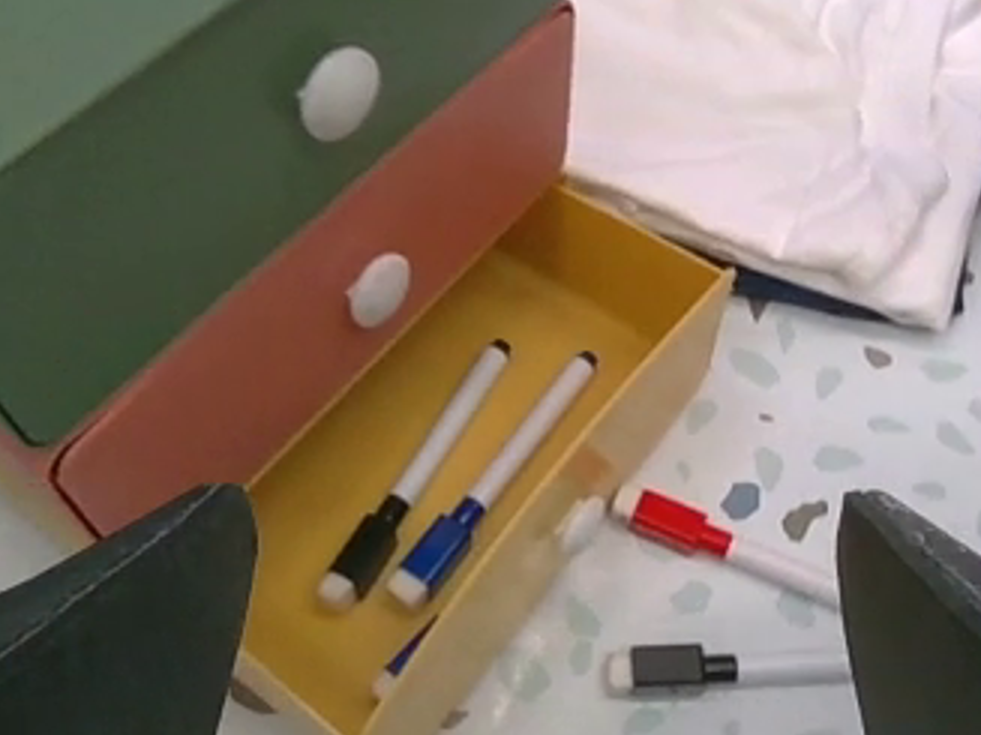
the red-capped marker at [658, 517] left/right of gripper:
right
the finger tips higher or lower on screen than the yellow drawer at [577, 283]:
lower
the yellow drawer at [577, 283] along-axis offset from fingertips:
22.2 cm
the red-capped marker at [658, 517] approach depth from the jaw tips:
13.2 cm
